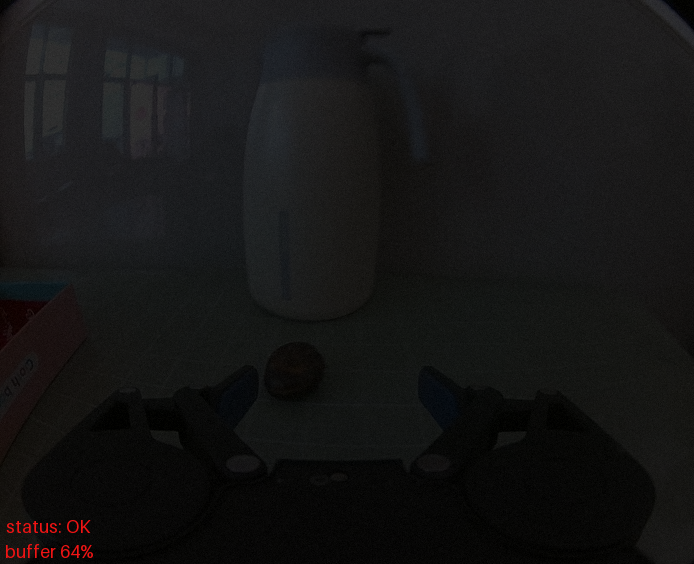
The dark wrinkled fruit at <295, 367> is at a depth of 19.4 cm.
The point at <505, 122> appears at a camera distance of 30.3 cm.
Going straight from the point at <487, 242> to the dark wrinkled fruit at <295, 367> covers 29.5 cm.
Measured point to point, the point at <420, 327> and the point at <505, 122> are 26.4 cm apart.
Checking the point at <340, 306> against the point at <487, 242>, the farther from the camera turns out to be the point at <487, 242>.
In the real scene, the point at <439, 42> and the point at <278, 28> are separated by 18.3 cm, point to point.
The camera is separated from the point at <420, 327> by 28.0 cm.
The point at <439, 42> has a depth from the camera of 26.7 cm.
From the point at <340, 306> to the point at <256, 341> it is 7.8 cm.
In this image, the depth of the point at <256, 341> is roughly 25.6 cm.
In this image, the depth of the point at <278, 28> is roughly 26.8 cm.
